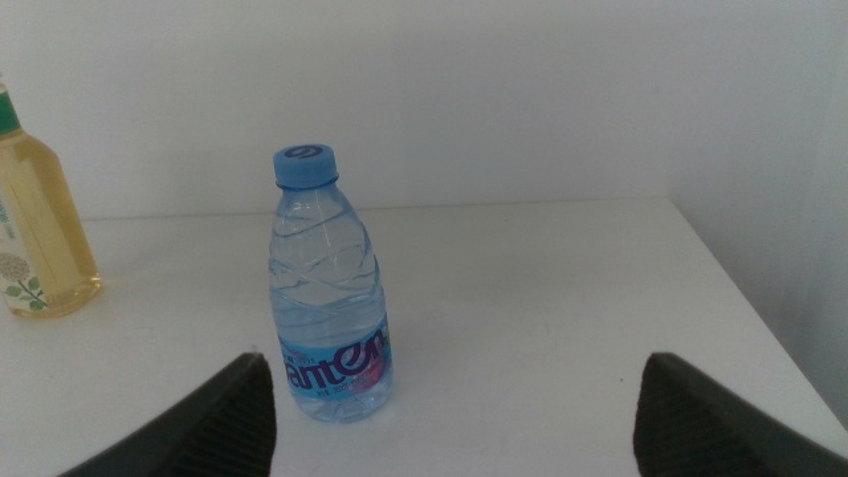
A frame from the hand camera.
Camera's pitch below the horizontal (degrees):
26
